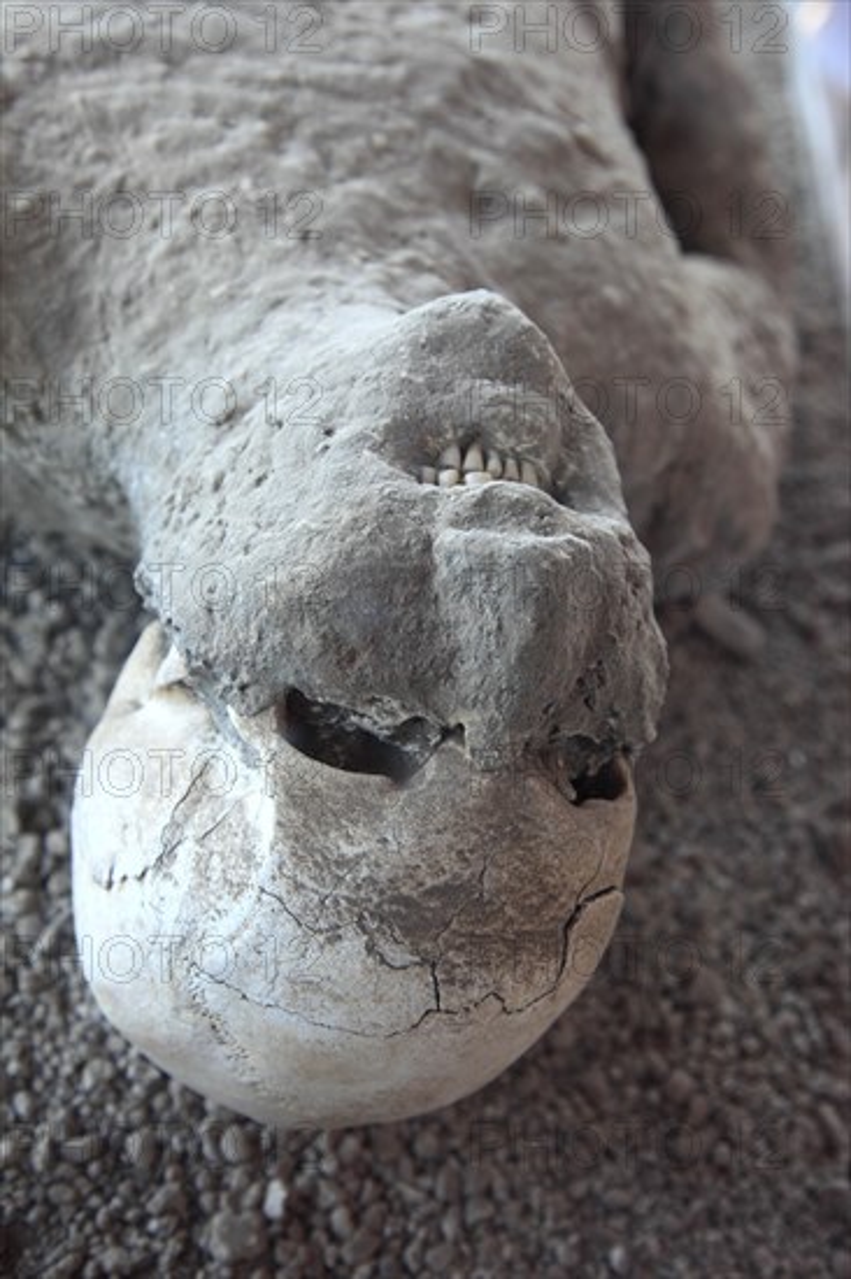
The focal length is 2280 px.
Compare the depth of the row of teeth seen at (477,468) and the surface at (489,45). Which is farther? the surface at (489,45)
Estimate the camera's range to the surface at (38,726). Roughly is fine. 0.92 m
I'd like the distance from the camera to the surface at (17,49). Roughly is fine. 0.86 m
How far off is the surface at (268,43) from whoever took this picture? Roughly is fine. 0.88 m
